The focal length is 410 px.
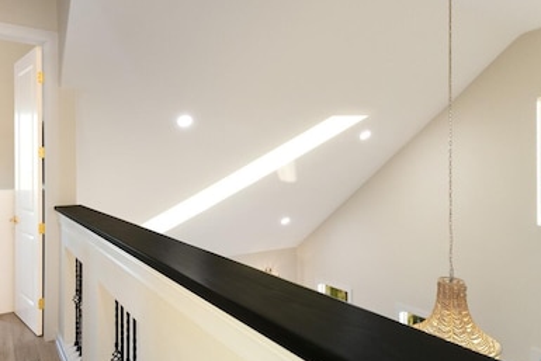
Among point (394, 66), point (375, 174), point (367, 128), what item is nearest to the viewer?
point (394, 66)

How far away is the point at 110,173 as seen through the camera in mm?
3831

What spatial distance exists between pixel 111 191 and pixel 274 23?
226 centimetres

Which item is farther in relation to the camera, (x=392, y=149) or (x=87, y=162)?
(x=392, y=149)

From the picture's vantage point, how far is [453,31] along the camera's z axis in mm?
3915

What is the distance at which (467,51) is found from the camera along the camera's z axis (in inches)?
167

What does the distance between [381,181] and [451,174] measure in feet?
3.53

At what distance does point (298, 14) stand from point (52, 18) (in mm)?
1904

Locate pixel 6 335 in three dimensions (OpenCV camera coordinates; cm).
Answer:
(-214, 125, 328)

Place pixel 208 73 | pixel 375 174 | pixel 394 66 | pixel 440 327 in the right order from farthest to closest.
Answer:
1. pixel 375 174
2. pixel 394 66
3. pixel 208 73
4. pixel 440 327

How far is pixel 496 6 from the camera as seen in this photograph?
3641 mm

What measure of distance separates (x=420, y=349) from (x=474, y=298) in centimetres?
484

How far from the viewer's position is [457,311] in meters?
2.89

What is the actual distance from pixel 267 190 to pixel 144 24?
291cm

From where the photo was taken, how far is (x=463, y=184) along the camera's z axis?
4892 millimetres

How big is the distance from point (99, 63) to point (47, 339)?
2168 millimetres

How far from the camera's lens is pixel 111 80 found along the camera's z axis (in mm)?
3170

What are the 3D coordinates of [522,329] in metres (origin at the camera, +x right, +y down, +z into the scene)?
(2.64, 1.56, 4.41)

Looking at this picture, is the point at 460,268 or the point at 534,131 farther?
the point at 460,268

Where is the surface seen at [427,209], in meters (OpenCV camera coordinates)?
(1.99, 0.37, 5.27)

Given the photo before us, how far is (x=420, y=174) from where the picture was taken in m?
5.38

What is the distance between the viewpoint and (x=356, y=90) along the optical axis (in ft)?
13.9

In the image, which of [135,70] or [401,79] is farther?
[401,79]
